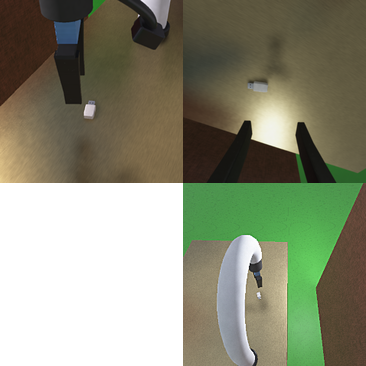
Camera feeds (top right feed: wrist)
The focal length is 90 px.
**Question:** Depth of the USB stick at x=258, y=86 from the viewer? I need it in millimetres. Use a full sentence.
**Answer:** The estimated depth of the USB stick at x=258, y=86 from the camera is 183 millimetres.

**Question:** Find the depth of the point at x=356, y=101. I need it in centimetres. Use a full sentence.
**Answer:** In this image, the depth of the point at x=356, y=101 is roughly 20.4 centimetres.

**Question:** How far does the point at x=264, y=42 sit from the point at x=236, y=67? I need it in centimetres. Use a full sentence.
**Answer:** From the point at x=236, y=67 to the point at x=264, y=42 it is 6.7 centimetres.

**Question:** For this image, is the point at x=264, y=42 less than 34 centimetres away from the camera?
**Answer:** Yes.

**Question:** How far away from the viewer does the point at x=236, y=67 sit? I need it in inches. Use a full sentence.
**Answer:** The distance from the camera to the point at x=236, y=67 is 6.9 inches.

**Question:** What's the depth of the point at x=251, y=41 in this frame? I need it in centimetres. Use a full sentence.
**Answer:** Looking through the camera, the point at x=251, y=41 is about 15.7 centimetres away.

